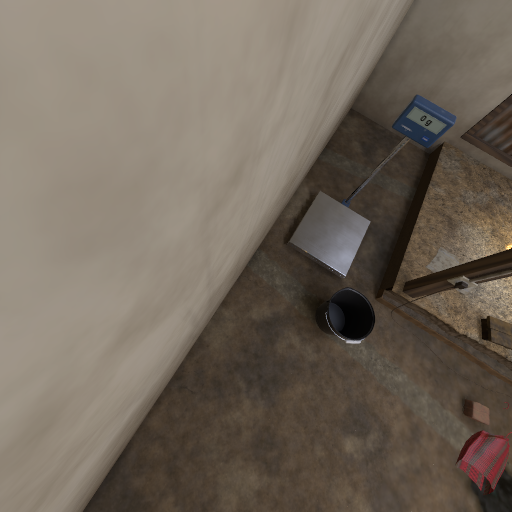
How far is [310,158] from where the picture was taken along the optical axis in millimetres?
1300

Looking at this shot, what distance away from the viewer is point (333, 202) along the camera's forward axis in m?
1.77

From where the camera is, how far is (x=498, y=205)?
194.6 centimetres

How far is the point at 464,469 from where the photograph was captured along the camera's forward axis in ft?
4.47

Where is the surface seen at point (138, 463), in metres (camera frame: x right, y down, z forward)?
(-0.566, 1.000, 1.133)

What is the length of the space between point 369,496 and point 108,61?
1.89 m

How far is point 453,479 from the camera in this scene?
133.7cm

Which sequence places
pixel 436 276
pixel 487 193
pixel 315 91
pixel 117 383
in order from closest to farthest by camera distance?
pixel 117 383 → pixel 315 91 → pixel 436 276 → pixel 487 193

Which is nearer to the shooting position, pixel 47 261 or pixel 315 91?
pixel 47 261

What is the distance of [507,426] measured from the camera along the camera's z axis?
4.893 feet

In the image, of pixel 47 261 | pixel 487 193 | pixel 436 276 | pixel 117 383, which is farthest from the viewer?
pixel 487 193

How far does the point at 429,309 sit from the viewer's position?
1.50 m

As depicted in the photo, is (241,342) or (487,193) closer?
(241,342)

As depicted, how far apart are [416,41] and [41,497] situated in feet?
9.17

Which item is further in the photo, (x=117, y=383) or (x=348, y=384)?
(x=348, y=384)

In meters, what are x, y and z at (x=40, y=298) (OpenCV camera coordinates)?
(-0.116, 0.023, 0.126)

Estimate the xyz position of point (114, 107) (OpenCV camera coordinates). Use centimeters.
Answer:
(-6.2, -6.5, 10.3)

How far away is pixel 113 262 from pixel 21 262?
0.06 meters

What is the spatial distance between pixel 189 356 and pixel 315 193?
1465 millimetres

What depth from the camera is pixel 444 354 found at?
1.59m

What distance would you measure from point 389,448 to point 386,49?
2767 mm

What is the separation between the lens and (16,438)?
0.19 m

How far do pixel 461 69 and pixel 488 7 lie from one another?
32.3 cm
